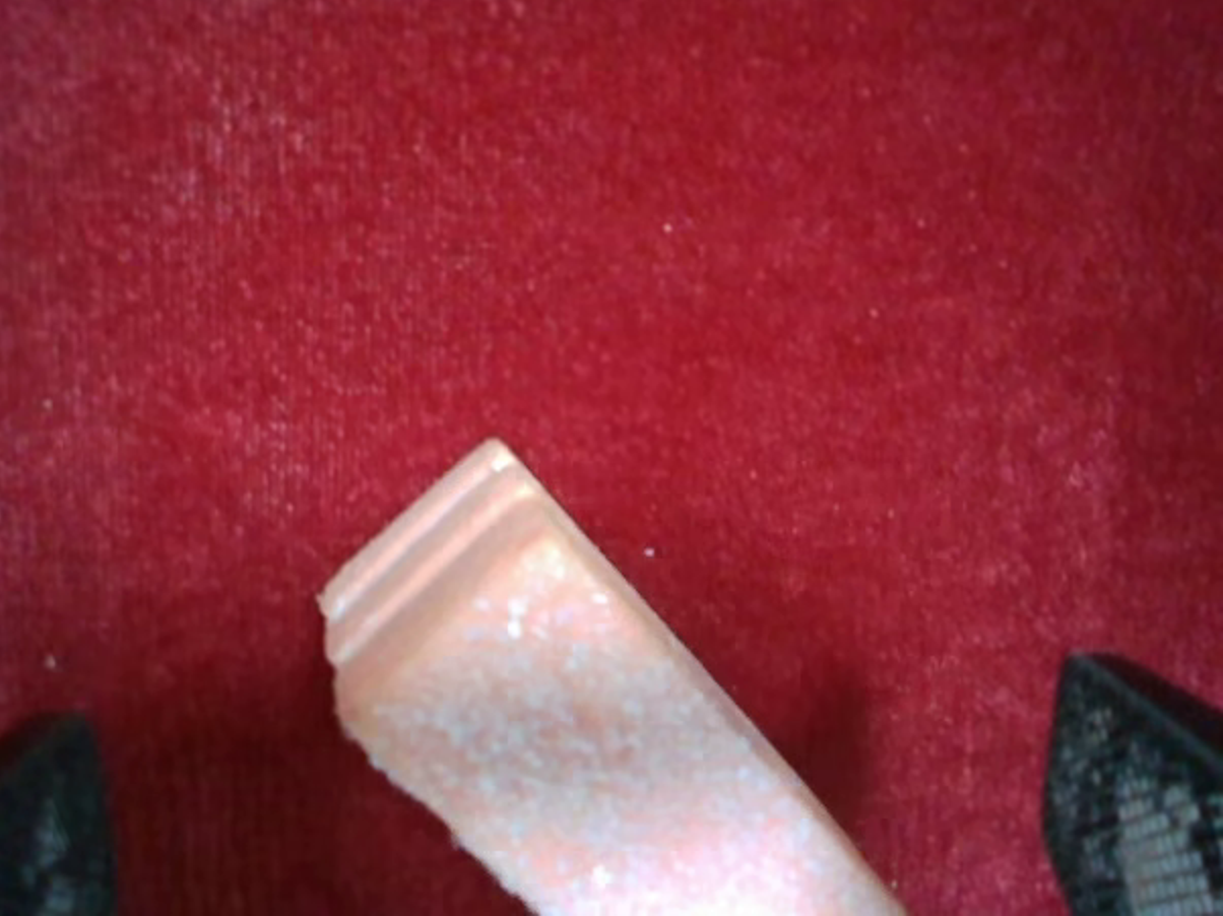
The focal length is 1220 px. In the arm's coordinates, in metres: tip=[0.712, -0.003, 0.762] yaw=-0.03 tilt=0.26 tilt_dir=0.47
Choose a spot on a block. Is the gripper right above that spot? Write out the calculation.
Block: at (535, 695)
Going straight down, the gripper lands at: (616, 750)
Gap right in the picture ≈ -0.009 m
Gap up in the picture ≈ 0.009 m
Picture right, in the arm's axes = (cos(yaw), sin(yaw)) = (cos(-0.03), sin(-0.03)) = (1.000, -0.030)
Picture up, in the arm's axes = (-sin(yaw), cos(yaw)) = (0.030, 1.000)
Move = gap right × picture right + gap up × picture up = -0.009 × (1.000, -0.030) + 0.009 × (0.030, 1.000) = (-0.009, 0.009) m
New position = tip + move = (0.712, -0.003) + (-0.009, 0.009) = (0.703, 0.006) m
Length of the move = √((-0.009)² + 0.009²) = 0.013 m
Lined up (within 0.02 m)? 0.013 < 0.02, so yes
